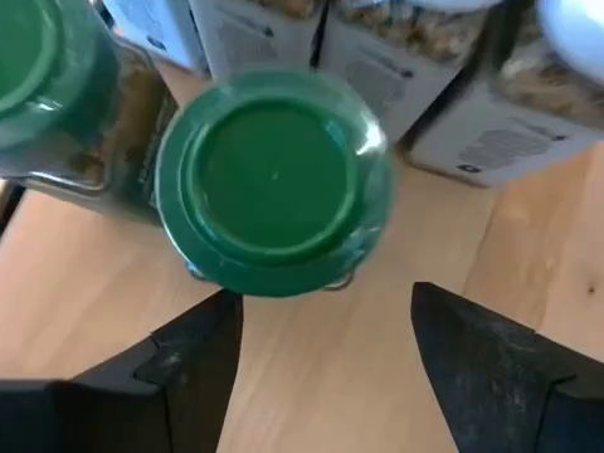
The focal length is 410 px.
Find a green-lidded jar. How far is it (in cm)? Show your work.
Pixel: (272, 183)
Endpoints: (154, 181), (391, 181)
Span in pixels = 391 - 154 = 237 px
True span ≈ 4.5 cm
Distance from the camera = focal length · true span / span in pixels = 410 · 4.5 / 237 = 7.8 cm
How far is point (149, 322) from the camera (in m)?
0.175
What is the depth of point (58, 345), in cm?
17.2
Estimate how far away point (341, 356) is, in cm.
17.6
